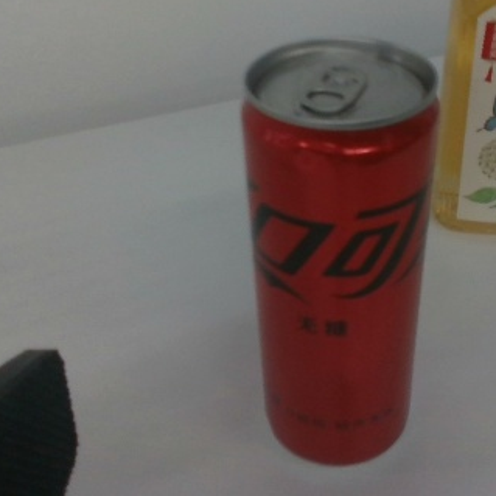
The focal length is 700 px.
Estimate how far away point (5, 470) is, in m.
0.100
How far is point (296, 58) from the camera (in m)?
0.211
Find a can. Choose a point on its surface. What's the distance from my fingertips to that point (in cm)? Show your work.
Where the fingertips would meet: at (340, 399), depth ~ 11.9 cm
Can: at (341, 108), depth ~ 19.1 cm
Ahead = object depth - fingertip depth = 19.1 - 11.9 = 7.2 cm
Right of the fingertips ~ 0.3 cm
Down from the fingertips ~ -6.0 cm
Total distance = sqrt(ahead**2 + right**2 + down**2) = sqrt(7.2**2 + 0.3**2 + (-6.0)**2) = 9.4 cm
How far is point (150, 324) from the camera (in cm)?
33.5
